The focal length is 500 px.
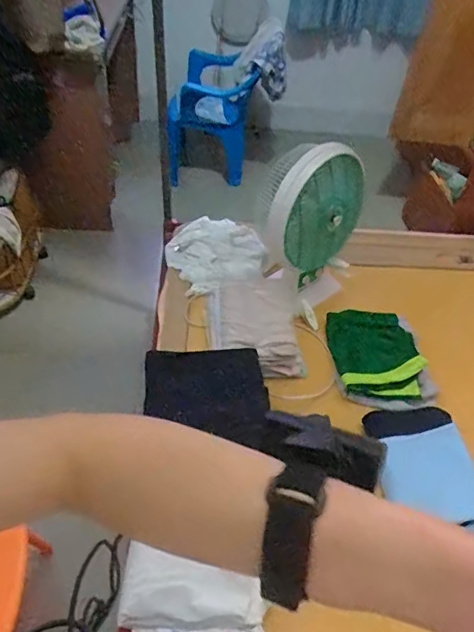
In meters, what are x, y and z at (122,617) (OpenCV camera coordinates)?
(-0.168, 0.440, 0.727)

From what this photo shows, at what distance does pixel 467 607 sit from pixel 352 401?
879 mm

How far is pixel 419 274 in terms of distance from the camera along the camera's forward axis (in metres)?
1.50

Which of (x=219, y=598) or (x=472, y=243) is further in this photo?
(x=472, y=243)

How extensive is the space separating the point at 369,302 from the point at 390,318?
255mm

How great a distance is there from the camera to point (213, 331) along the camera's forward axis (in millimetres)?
1130

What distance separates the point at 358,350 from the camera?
1140mm

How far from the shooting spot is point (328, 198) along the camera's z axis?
1.12 m

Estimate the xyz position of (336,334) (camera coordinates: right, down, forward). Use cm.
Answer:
(23.5, 4.4, 117.3)

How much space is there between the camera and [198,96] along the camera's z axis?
232.3 centimetres

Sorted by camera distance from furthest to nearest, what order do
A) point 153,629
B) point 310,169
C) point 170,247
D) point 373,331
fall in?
point 170,247, point 373,331, point 310,169, point 153,629

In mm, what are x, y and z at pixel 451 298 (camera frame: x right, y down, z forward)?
(633, -53, 1472)

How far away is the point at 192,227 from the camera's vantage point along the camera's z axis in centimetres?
145.6

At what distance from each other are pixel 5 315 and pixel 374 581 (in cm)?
189.7

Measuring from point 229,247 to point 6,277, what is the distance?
863 mm

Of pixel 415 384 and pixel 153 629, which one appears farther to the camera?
pixel 415 384

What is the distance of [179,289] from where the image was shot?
4.204 ft

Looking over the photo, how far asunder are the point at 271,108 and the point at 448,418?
83.29 inches

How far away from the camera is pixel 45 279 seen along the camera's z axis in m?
1.86

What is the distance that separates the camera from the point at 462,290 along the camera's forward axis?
4.846 ft

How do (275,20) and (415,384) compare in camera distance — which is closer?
(415,384)

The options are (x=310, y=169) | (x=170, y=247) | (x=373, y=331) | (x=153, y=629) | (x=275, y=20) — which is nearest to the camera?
(x=153, y=629)

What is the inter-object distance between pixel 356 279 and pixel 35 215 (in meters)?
1.10
